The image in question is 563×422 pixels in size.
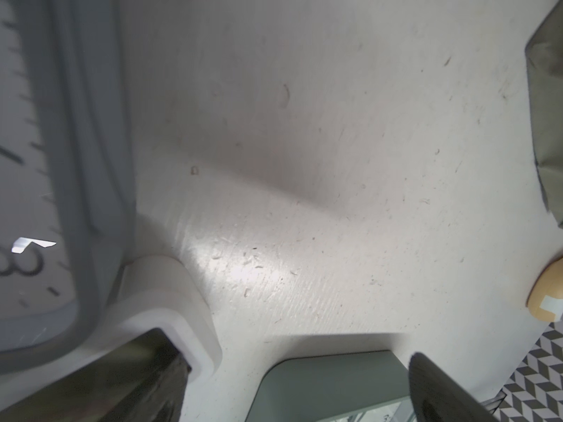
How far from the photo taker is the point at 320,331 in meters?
0.175

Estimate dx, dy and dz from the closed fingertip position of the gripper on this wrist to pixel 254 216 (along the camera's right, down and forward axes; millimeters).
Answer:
(-12, -51, 26)

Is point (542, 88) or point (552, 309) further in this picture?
point (552, 309)

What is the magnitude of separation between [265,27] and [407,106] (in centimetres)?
8.9

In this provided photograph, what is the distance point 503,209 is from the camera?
234mm

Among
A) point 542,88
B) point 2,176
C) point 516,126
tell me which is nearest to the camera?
point 2,176

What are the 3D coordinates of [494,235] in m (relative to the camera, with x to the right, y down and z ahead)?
(0.220, 0.024, 0.247)

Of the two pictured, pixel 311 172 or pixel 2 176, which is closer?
pixel 2 176

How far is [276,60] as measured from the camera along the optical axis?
99 mm

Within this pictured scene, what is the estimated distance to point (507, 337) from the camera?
1.358 feet

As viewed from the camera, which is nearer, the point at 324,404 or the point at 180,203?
the point at 180,203

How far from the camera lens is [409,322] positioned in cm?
23.3

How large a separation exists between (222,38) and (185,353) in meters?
0.111

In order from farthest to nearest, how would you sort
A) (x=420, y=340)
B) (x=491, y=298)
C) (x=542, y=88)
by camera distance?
(x=491, y=298) → (x=420, y=340) → (x=542, y=88)

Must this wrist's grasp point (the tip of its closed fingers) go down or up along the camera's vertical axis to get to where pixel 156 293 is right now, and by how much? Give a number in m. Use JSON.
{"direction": "up", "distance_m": 0.026}

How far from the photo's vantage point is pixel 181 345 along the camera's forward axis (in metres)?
0.086

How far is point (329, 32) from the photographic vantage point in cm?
10.4

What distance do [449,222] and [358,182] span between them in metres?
0.113

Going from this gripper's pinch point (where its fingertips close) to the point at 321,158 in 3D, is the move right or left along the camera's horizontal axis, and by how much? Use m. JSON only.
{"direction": "right", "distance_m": 0.022}

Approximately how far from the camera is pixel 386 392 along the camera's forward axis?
0.182 meters

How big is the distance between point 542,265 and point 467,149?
32.9cm

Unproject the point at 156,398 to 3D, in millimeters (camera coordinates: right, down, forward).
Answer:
(-37, 52, 67)

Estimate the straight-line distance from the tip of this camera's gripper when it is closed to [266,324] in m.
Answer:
0.058

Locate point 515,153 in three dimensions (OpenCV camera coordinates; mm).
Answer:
(200, -46, 206)

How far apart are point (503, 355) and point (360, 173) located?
22.98 inches

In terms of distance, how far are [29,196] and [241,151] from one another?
0.069 m

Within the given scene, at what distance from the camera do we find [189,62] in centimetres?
8.6
